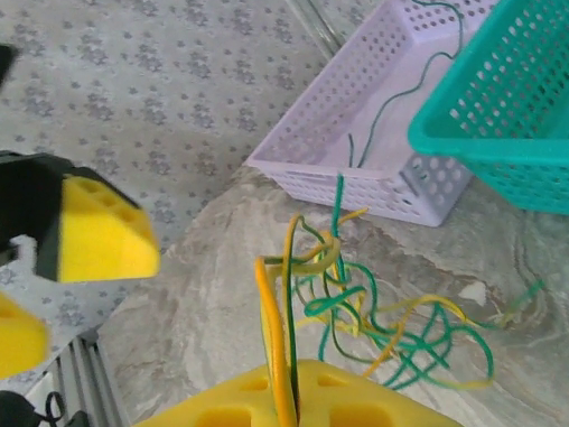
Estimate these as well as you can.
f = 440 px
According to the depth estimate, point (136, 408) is forty-nine centimetres from the camera.
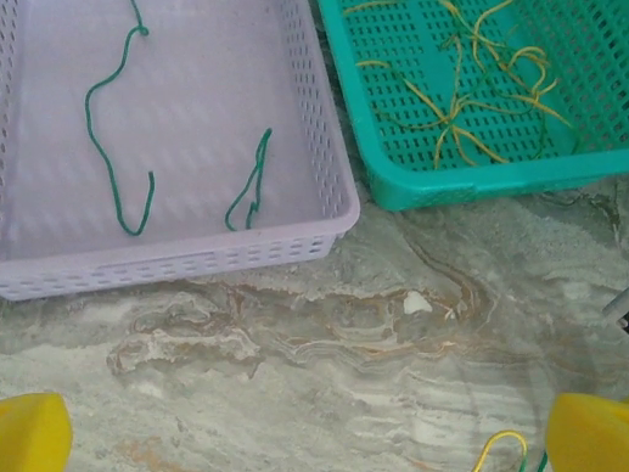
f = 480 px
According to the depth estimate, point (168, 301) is thirty-four centimetres from the camera.
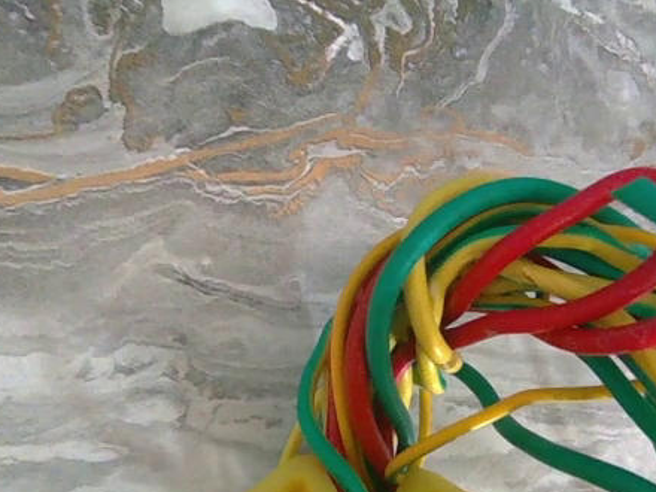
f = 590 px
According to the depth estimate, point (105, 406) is ten centimetres from the camera.
